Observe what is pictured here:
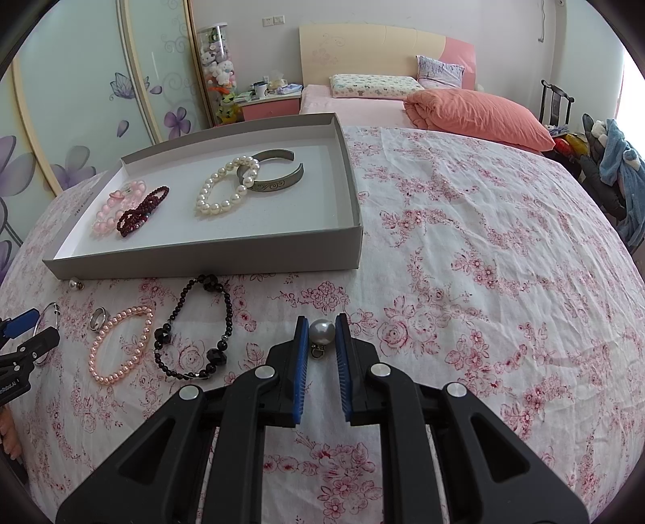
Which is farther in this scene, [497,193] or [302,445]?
[497,193]

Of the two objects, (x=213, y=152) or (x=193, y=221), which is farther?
(x=213, y=152)

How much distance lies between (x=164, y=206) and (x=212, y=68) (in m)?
1.970

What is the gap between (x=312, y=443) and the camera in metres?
0.092

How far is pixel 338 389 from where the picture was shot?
108mm

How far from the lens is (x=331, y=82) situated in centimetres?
144.4

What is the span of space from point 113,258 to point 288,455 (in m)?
0.169

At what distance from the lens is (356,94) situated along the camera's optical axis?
1.352 meters

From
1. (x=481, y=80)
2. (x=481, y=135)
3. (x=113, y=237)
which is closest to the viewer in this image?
(x=113, y=237)

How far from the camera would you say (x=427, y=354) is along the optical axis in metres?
0.116

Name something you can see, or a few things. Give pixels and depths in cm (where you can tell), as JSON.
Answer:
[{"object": "metal cuff", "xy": [278, 176], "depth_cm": 22.5}, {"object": "black bead bracelet", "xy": [193, 331]}, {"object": "grey pearl pendant", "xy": [322, 331], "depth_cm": 12.1}, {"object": "pink flowered cloth", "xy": [483, 262], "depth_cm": 15.1}, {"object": "orange quilt", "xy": [476, 116], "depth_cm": 75.9}, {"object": "tray", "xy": [201, 262], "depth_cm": 14.0}]

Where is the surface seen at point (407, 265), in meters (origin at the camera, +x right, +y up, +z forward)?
(0.055, -0.003, 0.153)

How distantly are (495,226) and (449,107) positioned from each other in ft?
3.054

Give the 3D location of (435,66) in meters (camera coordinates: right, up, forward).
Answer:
(0.887, 1.528, 1.345)

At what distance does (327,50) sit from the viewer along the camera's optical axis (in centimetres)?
141.0

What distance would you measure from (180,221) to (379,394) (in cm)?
20.7

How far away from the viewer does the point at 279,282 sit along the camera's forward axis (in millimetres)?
150

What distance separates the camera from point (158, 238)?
0.184 metres
